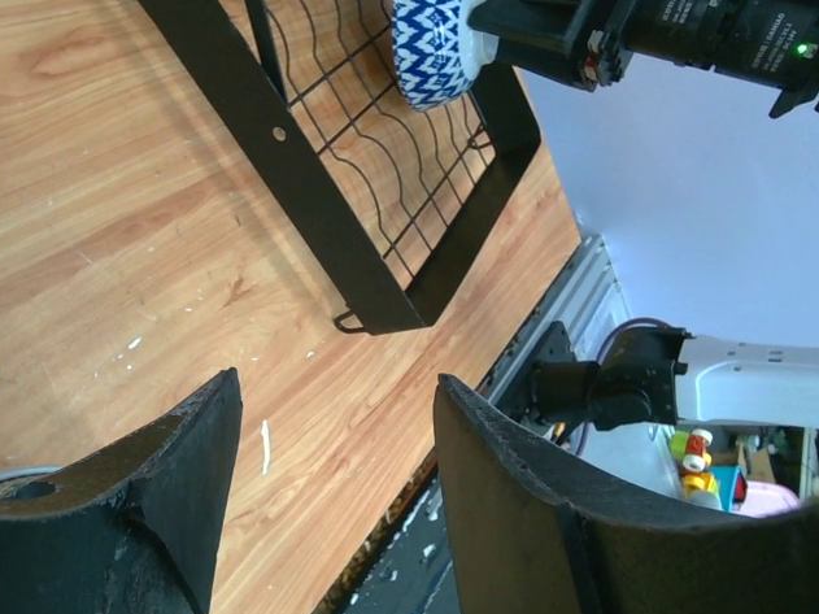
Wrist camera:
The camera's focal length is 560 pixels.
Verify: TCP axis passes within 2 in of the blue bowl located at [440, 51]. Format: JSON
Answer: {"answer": false}
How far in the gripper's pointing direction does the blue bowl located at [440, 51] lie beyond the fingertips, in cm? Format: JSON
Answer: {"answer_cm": 32.1}
